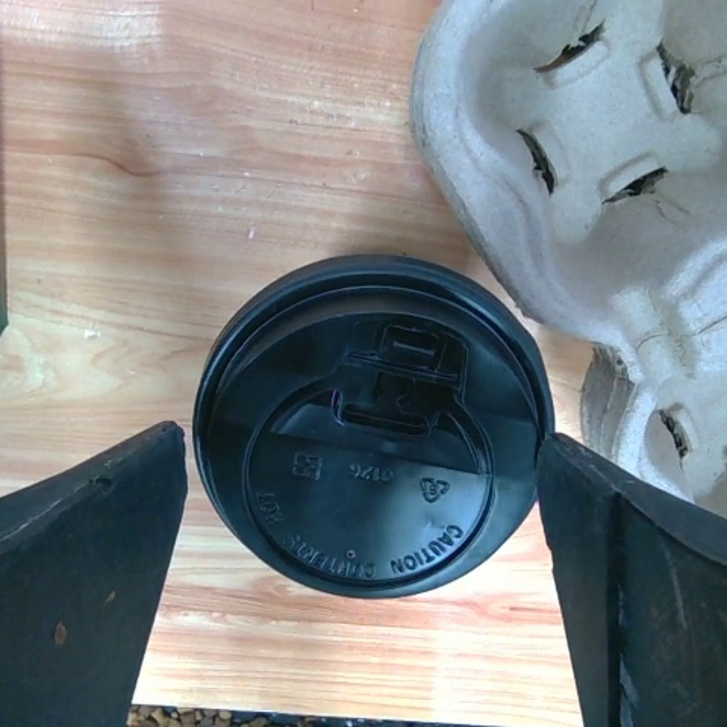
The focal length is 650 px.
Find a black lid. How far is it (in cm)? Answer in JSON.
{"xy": [371, 423], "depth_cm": 14.1}
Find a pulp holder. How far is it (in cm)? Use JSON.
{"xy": [653, 135], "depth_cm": 19.7}
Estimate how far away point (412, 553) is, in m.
0.150
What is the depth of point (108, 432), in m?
0.261
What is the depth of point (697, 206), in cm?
18.2
